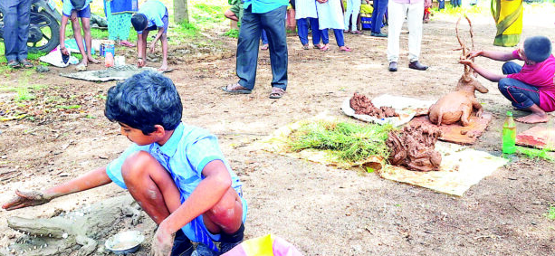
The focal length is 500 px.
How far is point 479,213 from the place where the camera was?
2822mm

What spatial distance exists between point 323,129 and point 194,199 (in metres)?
2.25

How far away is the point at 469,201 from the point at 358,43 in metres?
6.60

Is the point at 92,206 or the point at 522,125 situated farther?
the point at 522,125

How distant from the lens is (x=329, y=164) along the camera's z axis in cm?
354

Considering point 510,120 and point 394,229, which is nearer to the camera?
point 394,229

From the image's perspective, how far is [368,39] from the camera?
389 inches

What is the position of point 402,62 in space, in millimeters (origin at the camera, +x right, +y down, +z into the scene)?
(1848, -964, 7269)

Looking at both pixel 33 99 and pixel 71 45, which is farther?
pixel 71 45

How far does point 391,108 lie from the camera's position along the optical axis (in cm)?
473

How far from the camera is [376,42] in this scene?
374 inches

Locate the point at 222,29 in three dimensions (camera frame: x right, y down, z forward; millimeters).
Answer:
(-1093, -1962, 9927)

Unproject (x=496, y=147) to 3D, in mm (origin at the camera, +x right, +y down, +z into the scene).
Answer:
(1716, 156, 3822)

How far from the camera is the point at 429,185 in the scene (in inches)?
124

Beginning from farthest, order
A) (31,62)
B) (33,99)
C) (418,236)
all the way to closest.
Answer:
(31,62) > (33,99) > (418,236)

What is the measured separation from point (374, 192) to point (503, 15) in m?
6.49

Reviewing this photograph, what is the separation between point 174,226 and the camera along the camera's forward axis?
188 centimetres

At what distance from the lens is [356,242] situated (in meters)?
2.55

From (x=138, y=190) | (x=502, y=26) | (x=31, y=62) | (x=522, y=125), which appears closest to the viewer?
(x=138, y=190)

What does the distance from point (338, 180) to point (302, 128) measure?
3.21 feet

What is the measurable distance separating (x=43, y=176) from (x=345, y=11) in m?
8.33

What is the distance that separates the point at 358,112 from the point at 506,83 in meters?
1.35

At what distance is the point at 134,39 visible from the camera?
837 centimetres
